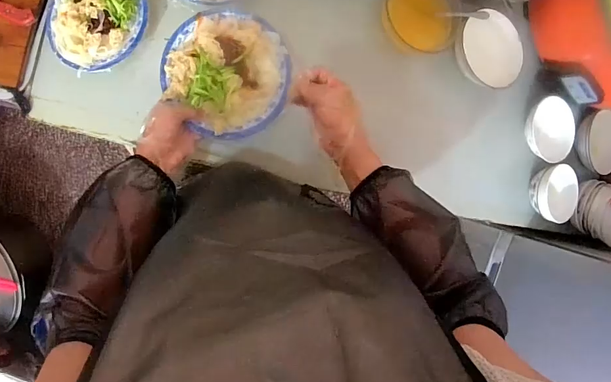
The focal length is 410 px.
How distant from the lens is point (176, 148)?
0.474 meters

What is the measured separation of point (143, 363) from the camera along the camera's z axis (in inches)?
8.67

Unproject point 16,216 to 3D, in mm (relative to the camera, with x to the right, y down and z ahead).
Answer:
(-1076, 142, 1247)

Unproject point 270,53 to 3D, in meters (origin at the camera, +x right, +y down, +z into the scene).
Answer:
(-0.044, -0.178, 0.503)

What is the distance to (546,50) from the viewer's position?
2.101 ft

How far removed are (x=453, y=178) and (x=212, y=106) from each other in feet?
1.613

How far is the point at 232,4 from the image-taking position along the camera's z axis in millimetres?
579

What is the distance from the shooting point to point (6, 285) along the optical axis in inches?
38.30

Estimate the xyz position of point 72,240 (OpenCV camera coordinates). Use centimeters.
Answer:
(-26.0, 6.6, 40.4)

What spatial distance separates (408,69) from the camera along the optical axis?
2.328ft

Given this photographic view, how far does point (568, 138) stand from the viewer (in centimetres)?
67.5

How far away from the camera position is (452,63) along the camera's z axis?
2.316ft

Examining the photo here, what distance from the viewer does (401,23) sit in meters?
0.675
